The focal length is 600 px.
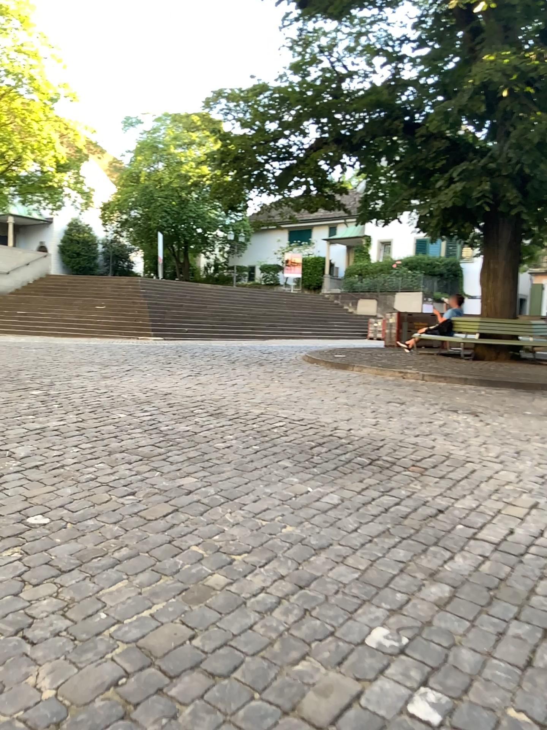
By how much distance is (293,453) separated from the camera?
4.48 metres

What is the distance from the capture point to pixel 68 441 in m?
4.53

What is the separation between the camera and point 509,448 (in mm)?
4852

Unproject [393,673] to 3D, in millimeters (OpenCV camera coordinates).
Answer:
(409, 1068, 2039)

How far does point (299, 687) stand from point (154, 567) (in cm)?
95

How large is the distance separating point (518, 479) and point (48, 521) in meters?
3.00

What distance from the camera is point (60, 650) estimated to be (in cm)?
206

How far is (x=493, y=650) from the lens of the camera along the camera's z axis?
219 centimetres

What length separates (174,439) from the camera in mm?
4723

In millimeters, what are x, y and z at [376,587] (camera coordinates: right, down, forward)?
(444, 986, 2580)

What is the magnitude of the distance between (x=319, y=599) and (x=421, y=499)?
1.38 meters

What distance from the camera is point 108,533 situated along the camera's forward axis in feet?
9.77

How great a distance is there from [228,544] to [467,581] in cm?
111

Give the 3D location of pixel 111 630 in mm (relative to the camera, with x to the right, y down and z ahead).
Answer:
(-584, 989, 2184)

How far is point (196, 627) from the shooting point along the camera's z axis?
2.23 metres

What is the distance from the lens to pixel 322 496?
11.9 feet

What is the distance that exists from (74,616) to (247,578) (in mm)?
723
